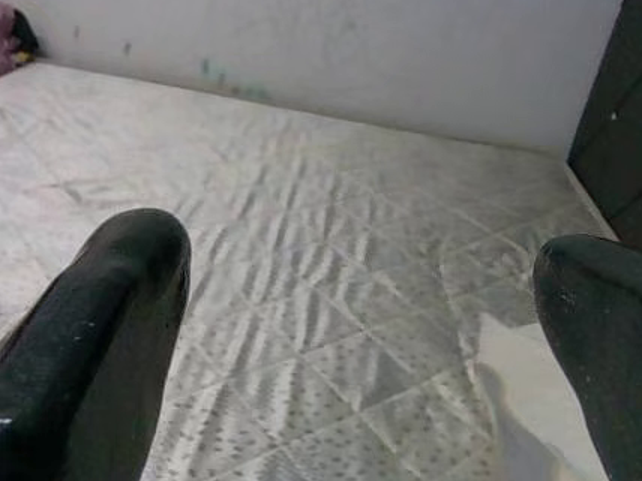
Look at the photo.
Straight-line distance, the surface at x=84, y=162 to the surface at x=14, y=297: 0.368 m.
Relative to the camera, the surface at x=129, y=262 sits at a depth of 0.081 m.
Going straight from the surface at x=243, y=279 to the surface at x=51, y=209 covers 0.311 m.
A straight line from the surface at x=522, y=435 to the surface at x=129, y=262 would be 0.515 m long.
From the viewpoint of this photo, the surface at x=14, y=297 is 0.700 m away.
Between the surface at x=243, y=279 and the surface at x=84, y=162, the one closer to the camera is the surface at x=243, y=279.
